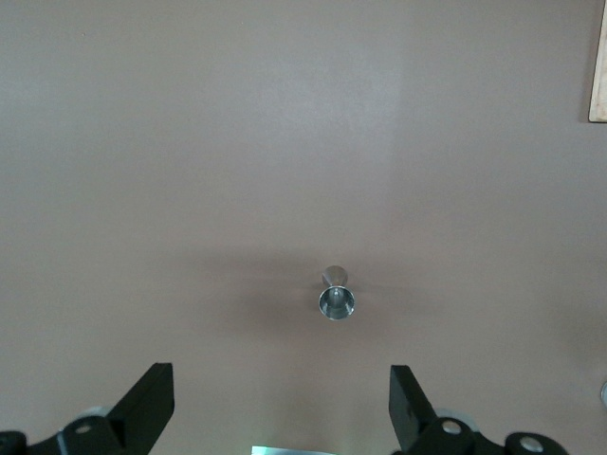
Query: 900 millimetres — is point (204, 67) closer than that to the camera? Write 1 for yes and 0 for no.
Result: 1
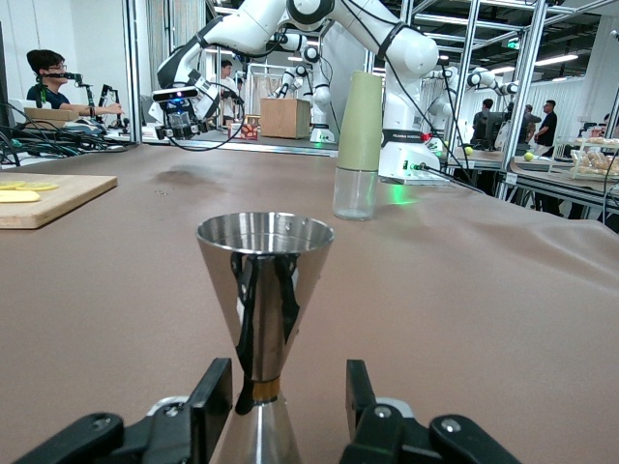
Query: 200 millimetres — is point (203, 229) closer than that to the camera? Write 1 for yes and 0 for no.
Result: 1
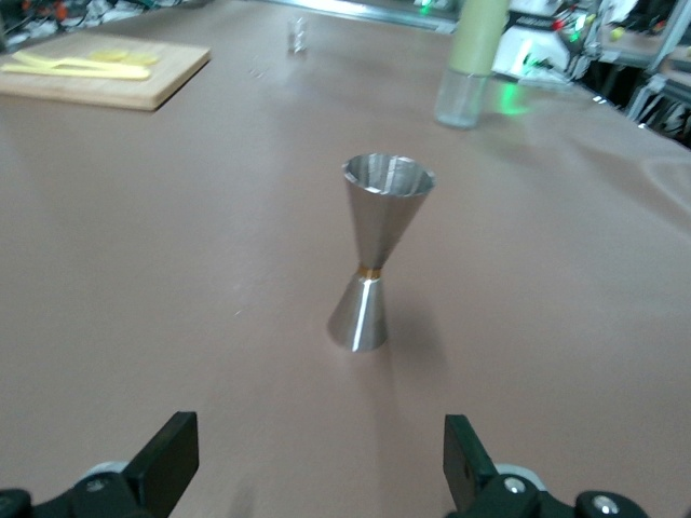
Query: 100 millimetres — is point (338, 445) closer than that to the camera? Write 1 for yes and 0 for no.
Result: 0
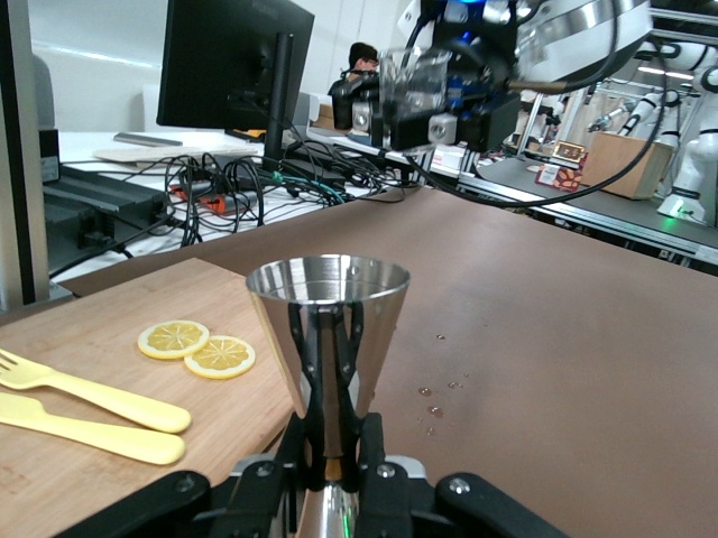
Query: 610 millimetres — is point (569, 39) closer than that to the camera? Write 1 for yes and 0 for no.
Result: 1
